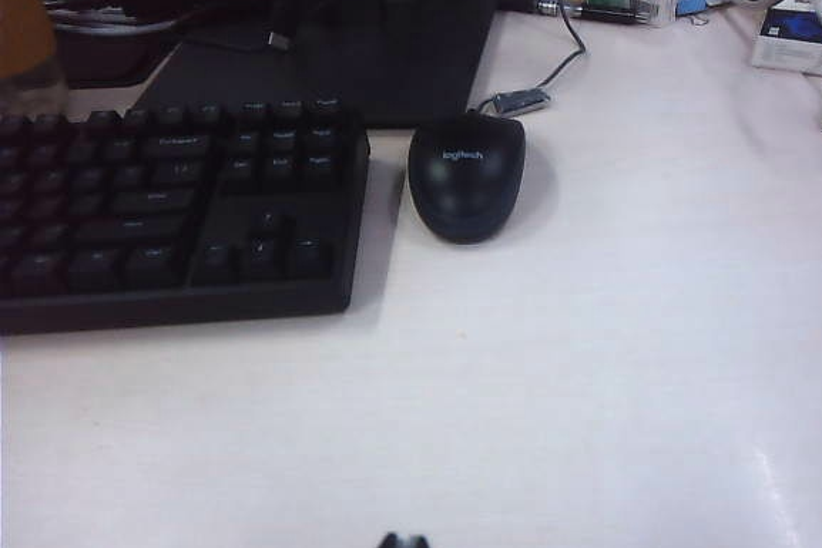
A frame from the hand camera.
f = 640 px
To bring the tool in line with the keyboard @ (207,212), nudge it left.
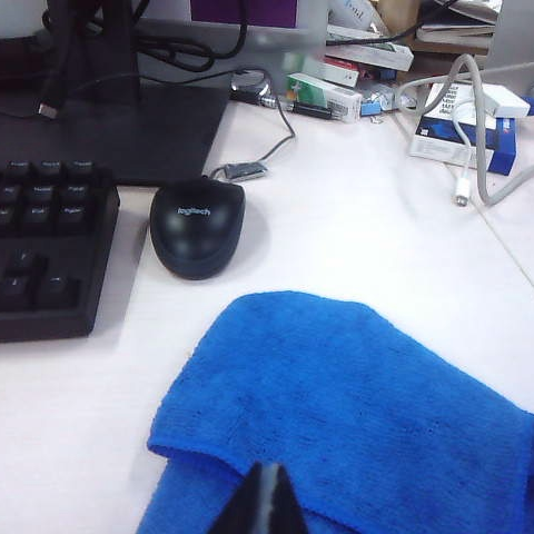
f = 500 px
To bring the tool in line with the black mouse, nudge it left.
